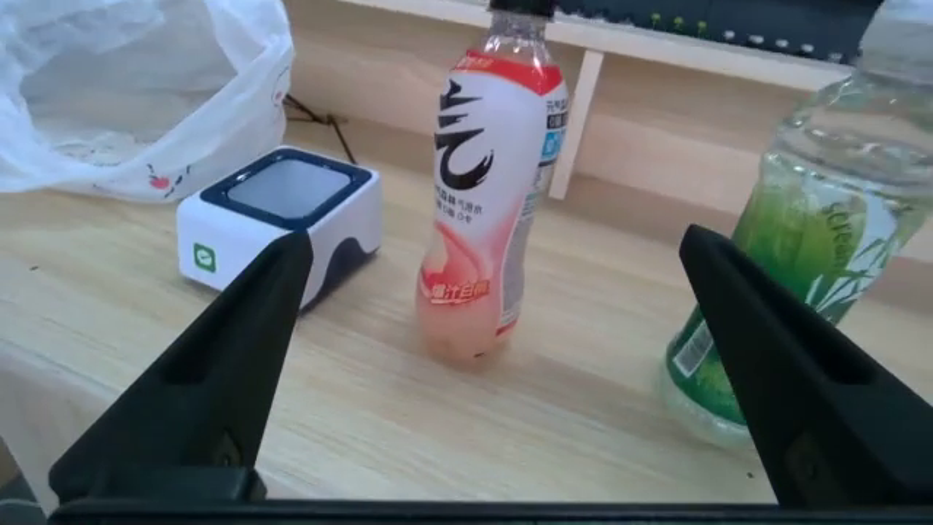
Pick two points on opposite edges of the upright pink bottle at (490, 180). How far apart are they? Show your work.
Physical size ≈ 5.6 cm
Endpoints: (435, 173), (543, 187)
Apparent size = √((543 − 435)² + (187 − 173)²) = 109 px
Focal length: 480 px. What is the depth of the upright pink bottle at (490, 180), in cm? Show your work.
Distance = focal length × physical size / apparent size = 480 × 5.6 / 109 = 24.7 cm
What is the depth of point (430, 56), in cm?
62.1
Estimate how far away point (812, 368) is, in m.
0.08
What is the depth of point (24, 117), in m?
0.45
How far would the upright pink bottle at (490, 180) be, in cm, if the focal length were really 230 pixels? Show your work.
Distance = focal length × physical size / apparent size = 230 × 5.6 / 109 = 11.8 cm
